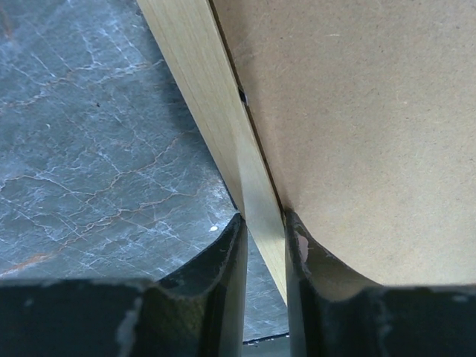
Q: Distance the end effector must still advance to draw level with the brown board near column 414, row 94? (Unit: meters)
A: 0.019 meters.
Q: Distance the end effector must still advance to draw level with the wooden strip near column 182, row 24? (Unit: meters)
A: 0.007 meters.
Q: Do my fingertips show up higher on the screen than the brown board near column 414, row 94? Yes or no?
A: No.
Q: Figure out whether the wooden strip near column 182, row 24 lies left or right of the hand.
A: Left.
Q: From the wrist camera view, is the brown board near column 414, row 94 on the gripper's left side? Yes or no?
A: No.
